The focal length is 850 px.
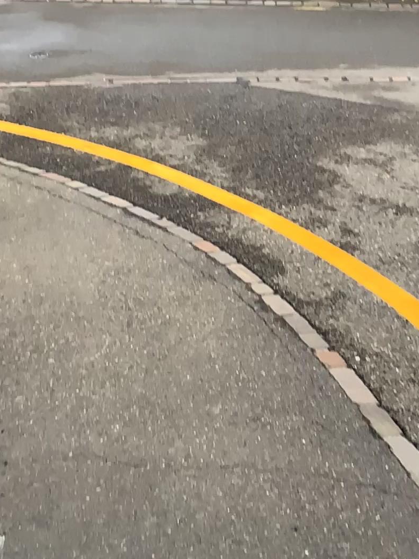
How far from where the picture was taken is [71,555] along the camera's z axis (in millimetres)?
2880

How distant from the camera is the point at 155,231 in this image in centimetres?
495

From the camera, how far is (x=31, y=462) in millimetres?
3246

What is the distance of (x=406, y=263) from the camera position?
15.2 ft

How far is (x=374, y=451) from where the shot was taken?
10.8 feet

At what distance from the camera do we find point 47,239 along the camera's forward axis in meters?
4.86

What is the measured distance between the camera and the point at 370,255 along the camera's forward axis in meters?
4.71

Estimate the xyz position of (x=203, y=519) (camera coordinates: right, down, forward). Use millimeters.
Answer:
(-18, 809, 3006)

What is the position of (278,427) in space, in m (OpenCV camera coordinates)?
(0.28, 0.58, 3.42)

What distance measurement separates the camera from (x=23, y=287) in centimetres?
439

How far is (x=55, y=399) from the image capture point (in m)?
3.58

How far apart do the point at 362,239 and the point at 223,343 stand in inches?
52.4

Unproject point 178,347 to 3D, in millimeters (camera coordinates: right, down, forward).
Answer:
(-136, 304, 3928)
